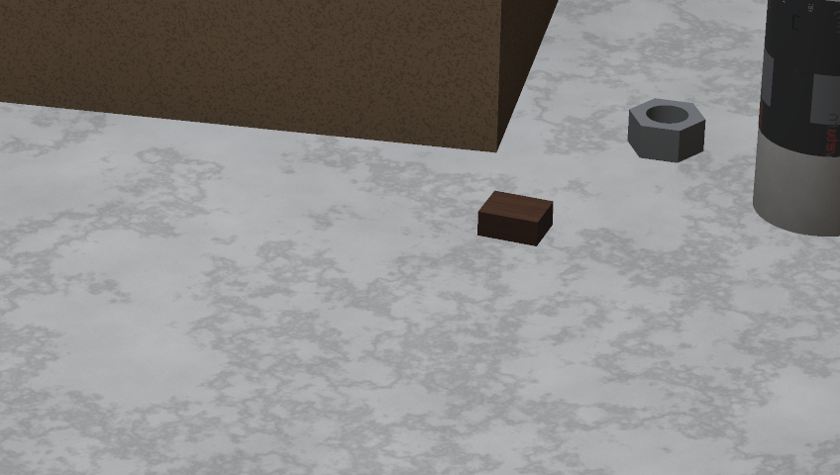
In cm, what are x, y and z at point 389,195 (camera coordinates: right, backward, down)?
(-1.4, -141.0, -1.9)

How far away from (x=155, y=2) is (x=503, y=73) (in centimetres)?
16.8

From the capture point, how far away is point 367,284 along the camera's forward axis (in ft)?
4.375

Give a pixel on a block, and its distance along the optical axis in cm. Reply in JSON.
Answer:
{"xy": [515, 218], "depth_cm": 136.5}

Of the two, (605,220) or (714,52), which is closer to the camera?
(605,220)

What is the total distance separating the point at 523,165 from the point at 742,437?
0.838 ft

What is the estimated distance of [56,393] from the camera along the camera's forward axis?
49.09 inches

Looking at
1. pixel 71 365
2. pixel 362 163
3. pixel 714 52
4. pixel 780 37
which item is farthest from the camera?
pixel 714 52

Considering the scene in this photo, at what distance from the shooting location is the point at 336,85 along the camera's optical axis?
1.451m

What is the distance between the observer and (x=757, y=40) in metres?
1.573

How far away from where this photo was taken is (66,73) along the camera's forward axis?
1477 mm

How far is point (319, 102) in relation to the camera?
145.7cm

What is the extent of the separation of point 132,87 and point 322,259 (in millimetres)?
174

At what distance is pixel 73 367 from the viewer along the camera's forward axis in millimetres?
1266

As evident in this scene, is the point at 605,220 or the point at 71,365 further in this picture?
the point at 605,220

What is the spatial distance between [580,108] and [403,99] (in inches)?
3.90

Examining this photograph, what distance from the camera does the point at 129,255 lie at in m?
1.353

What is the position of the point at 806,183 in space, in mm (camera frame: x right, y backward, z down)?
(173, -1370, -24)
